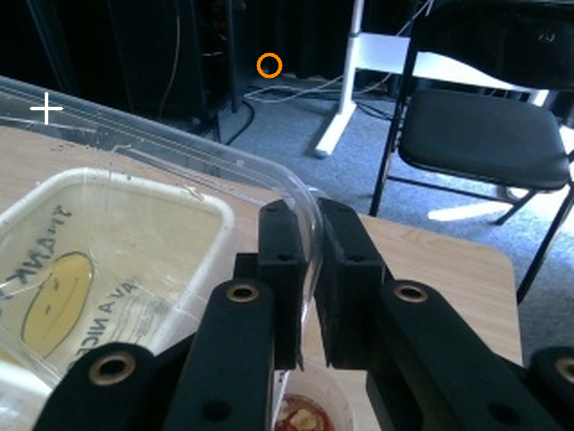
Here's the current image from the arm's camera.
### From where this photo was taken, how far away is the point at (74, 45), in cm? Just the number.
144

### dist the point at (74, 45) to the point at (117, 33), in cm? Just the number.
19

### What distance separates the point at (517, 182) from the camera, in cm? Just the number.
89

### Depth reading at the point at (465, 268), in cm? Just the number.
43

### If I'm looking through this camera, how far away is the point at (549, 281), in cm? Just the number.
124

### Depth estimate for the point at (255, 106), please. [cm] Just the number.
202

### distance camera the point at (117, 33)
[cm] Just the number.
141

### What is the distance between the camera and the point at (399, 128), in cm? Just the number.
101

